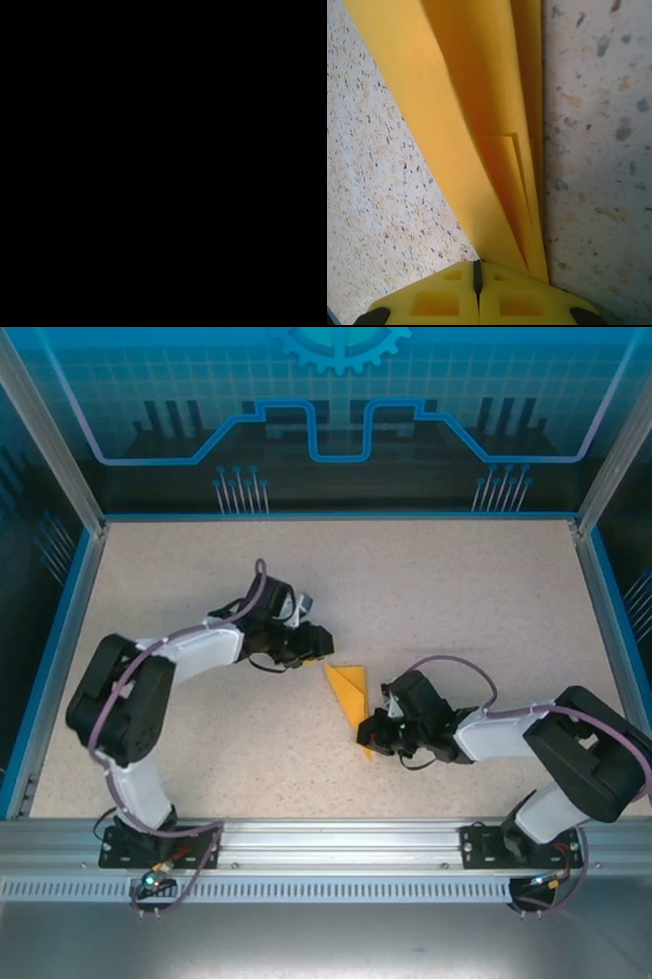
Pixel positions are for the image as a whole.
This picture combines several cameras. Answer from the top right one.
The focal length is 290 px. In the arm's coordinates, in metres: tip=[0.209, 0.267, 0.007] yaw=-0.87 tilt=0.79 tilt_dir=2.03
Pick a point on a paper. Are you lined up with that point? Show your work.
Paper: pixel (460, 103)
Going straight down, the gripper lands at: (485, 273)
Error right in the picture ≈ 0.001 m
Error up in the picture ≈ 0.055 m
Picture right, in the arm's axes = (cos(yaw), sin(yaw)) = (cos(-0.87), sin(-0.87)) = (0.645, -0.764)
Picture up, in the arm's axes = (-sin(yaw), cos(yaw)) = (0.764, 0.645)
Move = error right · picture right + error up · picture up = 0.001 · (0.645, -0.764) + 0.055 · (0.764, 0.645) = (0.043, 0.035) m
New position = tip + move = (0.209, 0.267) + (0.043, 0.035) = (0.252, 0.302) m
Distance to move = √(0.043² + 0.035²) = 0.055 m
Lined up (within 0.02 m)? 0.055 ≥ 0.02, so no
